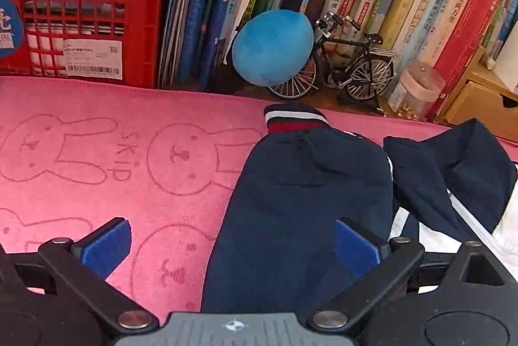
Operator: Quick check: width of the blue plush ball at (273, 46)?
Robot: 8 cm
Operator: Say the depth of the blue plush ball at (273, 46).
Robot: 27 cm
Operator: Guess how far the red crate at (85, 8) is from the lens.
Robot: 25 cm
